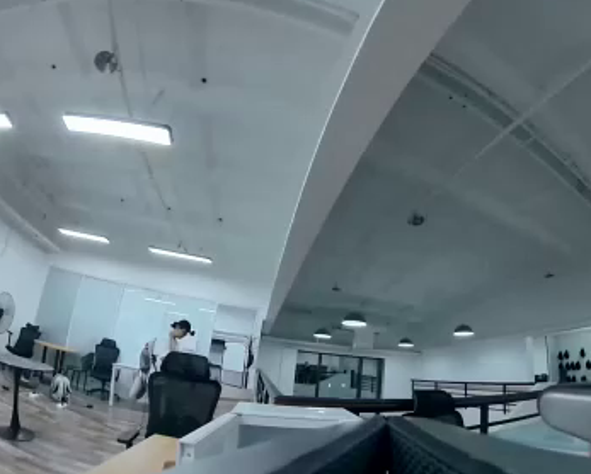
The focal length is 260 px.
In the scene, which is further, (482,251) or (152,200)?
(152,200)

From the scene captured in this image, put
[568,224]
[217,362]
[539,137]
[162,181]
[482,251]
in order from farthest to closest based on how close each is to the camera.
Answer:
[217,362] → [162,181] → [482,251] → [568,224] → [539,137]

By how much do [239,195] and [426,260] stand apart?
279.2cm

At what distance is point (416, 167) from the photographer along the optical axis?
234.6 cm

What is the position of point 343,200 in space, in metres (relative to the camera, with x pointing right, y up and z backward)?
(0.526, 0.426, -2.943)

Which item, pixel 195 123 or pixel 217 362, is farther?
pixel 217 362

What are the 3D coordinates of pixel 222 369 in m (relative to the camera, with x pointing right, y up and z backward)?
(-1.513, -2.421, -4.648)

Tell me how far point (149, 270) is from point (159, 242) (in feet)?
2.399

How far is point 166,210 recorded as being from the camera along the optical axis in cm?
405.0

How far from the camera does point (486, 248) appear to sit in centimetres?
292.5

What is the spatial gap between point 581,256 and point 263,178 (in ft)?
15.705

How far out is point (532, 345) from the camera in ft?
12.287

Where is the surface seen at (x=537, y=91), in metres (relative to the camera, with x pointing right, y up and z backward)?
(1.769, 1.314, -1.392)

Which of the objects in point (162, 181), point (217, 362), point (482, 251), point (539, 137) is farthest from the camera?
point (217, 362)

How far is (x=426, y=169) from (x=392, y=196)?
50.1 centimetres

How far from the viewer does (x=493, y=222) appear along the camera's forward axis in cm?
256.1

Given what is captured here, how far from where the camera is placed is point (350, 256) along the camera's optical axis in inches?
150.85

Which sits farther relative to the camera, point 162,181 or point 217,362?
point 217,362

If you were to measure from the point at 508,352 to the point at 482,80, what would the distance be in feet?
18.365

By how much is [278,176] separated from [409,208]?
5.172ft

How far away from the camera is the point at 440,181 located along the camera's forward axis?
2371 millimetres

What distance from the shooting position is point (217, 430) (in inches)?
20.62

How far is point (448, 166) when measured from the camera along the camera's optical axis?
221.0 cm
